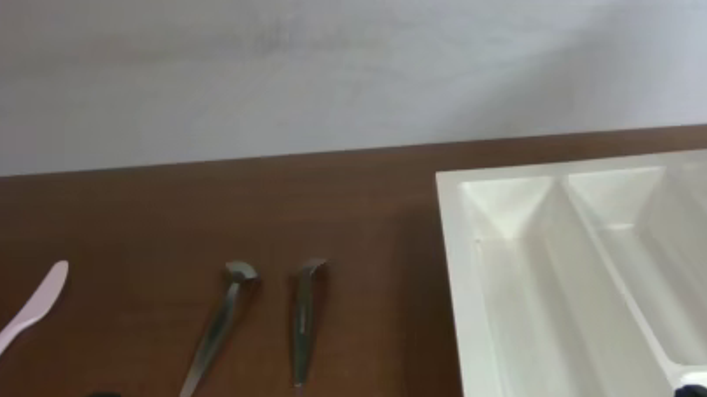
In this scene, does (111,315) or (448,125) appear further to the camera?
(448,125)

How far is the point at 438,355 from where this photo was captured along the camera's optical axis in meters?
0.341

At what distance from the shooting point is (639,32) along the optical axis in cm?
55.6

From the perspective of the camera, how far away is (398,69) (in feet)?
1.972

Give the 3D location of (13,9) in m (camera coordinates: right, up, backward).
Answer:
(-0.347, 0.193, -0.617)

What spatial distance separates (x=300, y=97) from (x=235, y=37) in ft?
0.289

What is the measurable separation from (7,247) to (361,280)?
340 mm

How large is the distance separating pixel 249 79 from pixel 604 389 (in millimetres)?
469

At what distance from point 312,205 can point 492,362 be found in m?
0.304

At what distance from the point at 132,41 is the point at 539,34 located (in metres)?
0.421

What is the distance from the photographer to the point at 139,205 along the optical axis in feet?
1.914

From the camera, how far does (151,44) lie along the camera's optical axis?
616 millimetres

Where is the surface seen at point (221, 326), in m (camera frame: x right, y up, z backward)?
(-0.088, -0.087, -0.391)

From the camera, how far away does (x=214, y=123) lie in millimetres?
647

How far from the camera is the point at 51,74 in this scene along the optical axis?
2.106 ft

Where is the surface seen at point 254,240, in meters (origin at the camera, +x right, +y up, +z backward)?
(-0.083, -0.036, -0.494)

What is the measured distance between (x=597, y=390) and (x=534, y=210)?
0.528ft

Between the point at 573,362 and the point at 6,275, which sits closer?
the point at 573,362

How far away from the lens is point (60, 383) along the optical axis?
1.197 feet

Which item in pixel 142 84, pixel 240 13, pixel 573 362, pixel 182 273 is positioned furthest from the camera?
pixel 142 84

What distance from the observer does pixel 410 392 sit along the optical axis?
318 mm

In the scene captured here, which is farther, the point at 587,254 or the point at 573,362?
the point at 587,254

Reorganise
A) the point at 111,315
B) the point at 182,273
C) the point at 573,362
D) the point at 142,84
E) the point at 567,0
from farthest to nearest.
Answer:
the point at 142,84 > the point at 567,0 > the point at 182,273 > the point at 111,315 > the point at 573,362
